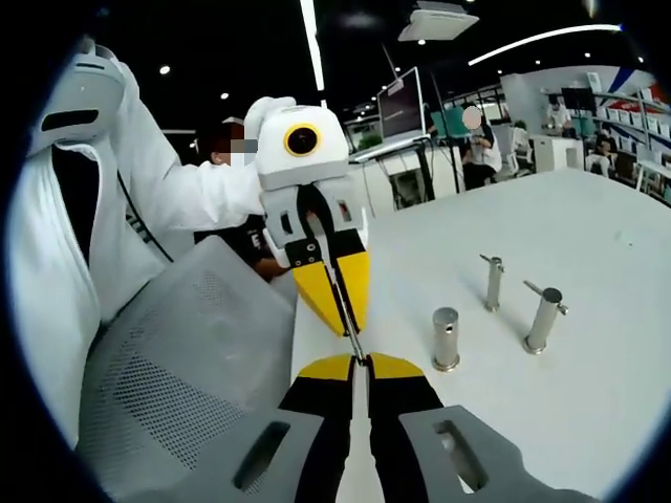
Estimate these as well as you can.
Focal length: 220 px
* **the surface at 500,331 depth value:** 179 mm
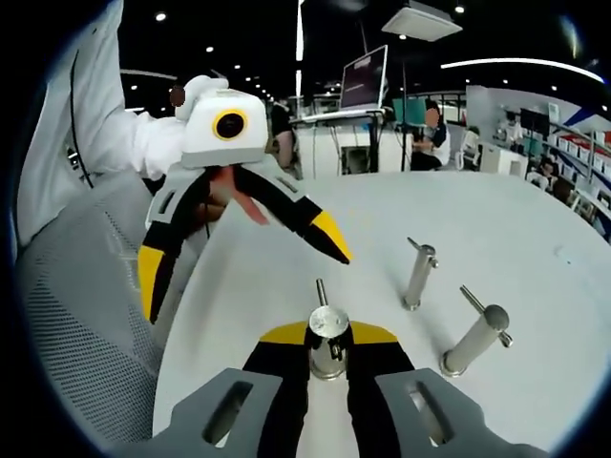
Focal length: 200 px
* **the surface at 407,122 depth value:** 1484 mm
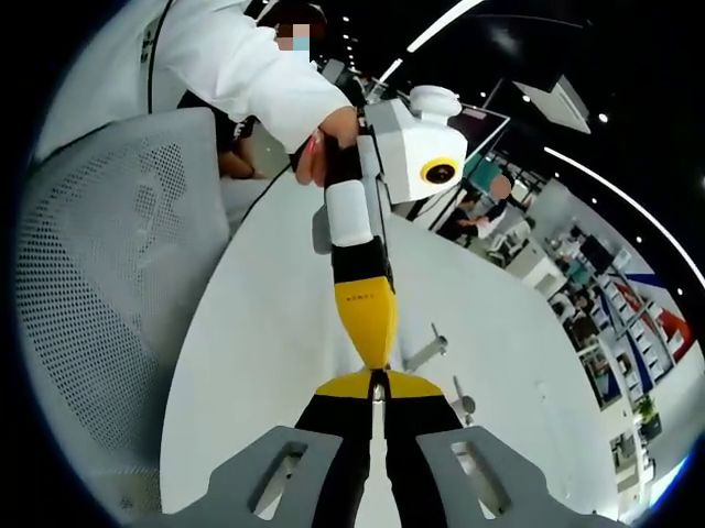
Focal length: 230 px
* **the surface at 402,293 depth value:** 354 mm
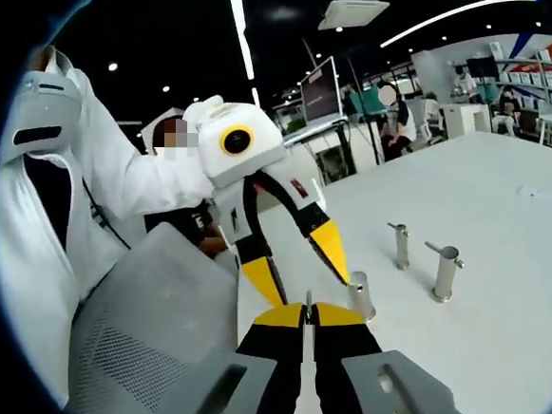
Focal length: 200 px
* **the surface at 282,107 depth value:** 4558 mm
